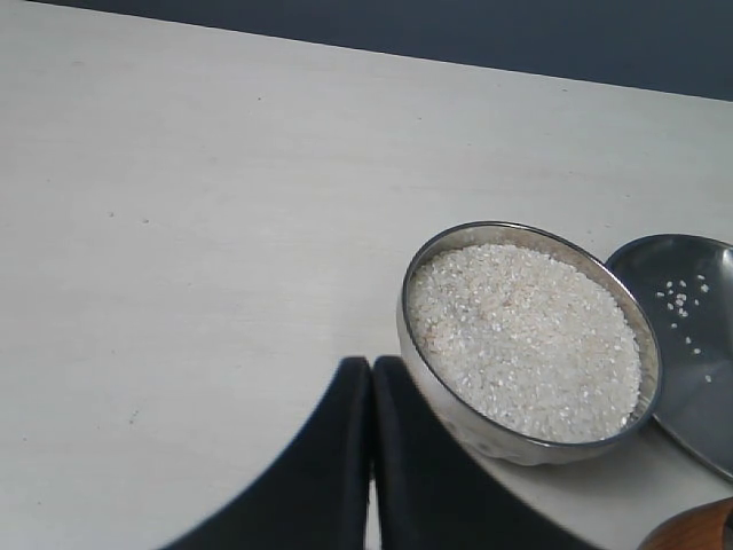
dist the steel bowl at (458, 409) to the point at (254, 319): 135 millimeters
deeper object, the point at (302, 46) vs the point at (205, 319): the point at (302, 46)
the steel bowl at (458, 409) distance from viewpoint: 245 millimeters
